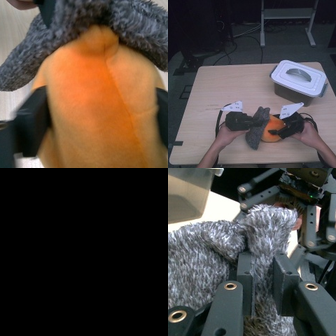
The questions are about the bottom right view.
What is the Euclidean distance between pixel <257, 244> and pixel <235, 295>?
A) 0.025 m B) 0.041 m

B

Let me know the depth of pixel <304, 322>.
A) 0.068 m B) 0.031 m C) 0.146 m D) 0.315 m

A

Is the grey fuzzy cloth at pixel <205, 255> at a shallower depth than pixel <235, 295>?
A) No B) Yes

A

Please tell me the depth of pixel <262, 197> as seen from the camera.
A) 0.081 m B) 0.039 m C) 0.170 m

C

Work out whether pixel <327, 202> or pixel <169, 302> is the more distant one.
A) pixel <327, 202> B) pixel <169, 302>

A

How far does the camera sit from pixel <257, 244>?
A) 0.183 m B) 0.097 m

B

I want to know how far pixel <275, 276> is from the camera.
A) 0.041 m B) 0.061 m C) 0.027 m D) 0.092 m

D

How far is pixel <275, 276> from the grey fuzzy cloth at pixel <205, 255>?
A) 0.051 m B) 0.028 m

A

